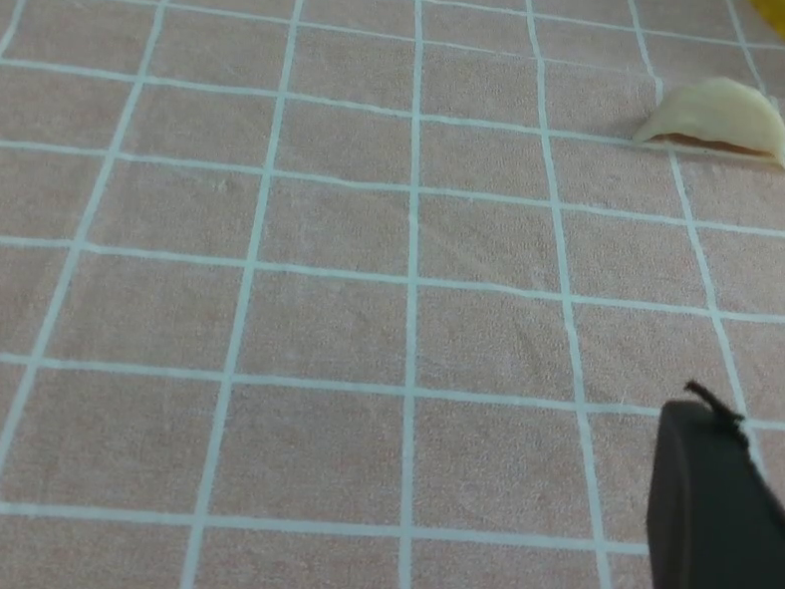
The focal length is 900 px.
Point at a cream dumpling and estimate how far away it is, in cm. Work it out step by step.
Pixel: (720, 122)
Opposite edges: (713, 146), (726, 77)
Size in pixels = sqrt((726 - 713)**2 + (146 - 77)**2) = 70 px
True size ~ 2.6 cm
Depth = focal length * true size / size in pixels = 900 * 2.6 / 70 = 33.4 cm
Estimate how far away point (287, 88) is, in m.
0.318
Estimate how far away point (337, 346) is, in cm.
24.4
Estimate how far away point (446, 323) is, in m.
0.255
